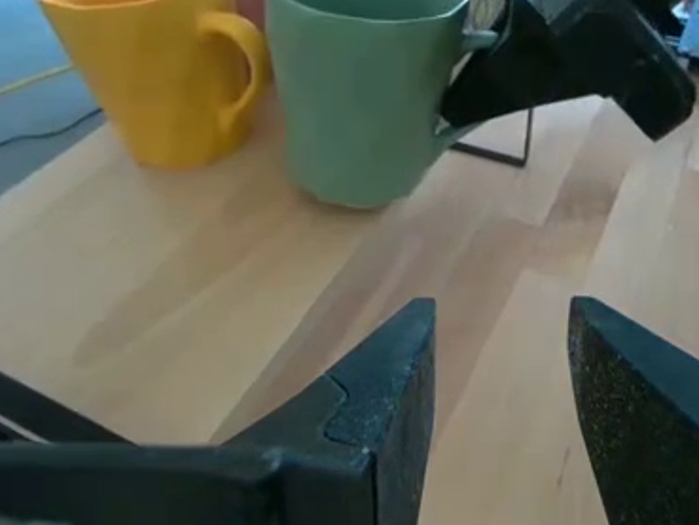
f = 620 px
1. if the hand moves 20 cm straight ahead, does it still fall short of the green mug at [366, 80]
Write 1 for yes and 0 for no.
0
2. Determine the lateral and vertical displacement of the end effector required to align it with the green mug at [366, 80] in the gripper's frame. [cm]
left by 4.2 cm, then up by 2.0 cm
